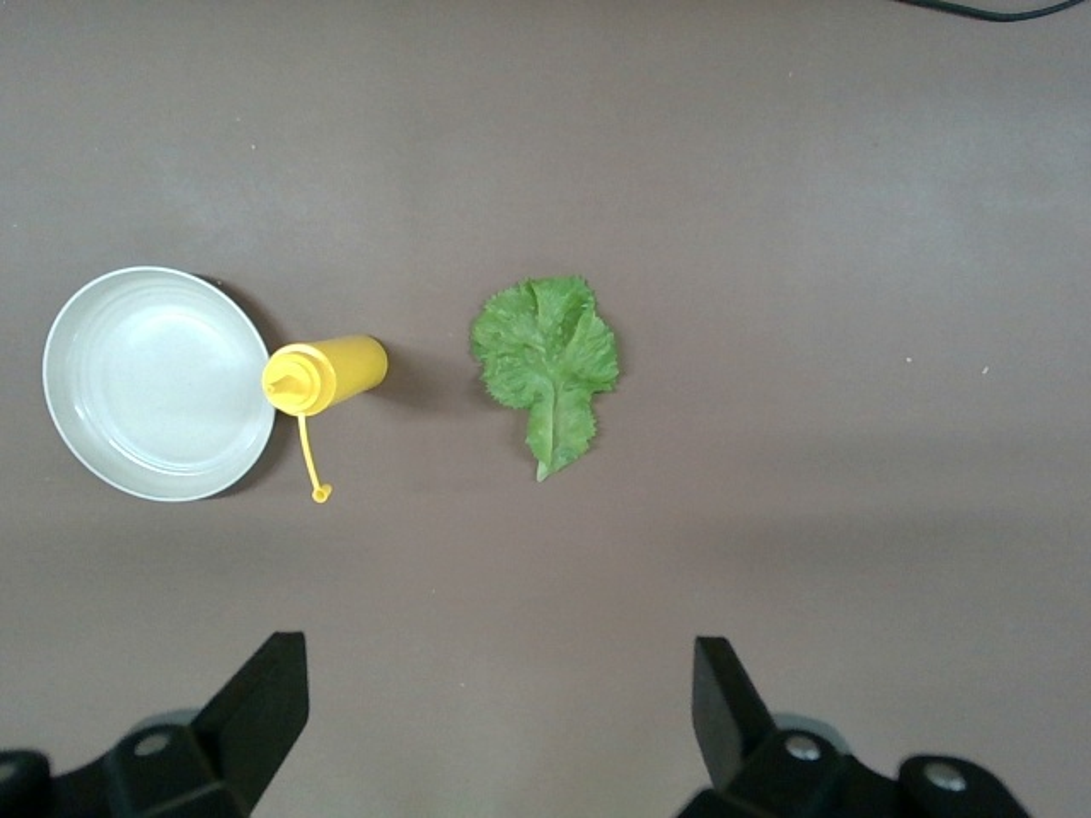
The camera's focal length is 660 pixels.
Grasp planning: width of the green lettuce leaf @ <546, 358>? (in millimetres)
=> 111 millimetres
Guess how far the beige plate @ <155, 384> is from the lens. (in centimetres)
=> 56.8 centimetres
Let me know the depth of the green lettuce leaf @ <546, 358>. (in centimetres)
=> 54.1 centimetres
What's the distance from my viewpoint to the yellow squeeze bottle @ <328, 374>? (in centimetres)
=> 42.9 centimetres
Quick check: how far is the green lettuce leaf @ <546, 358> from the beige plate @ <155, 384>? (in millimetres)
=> 340 millimetres
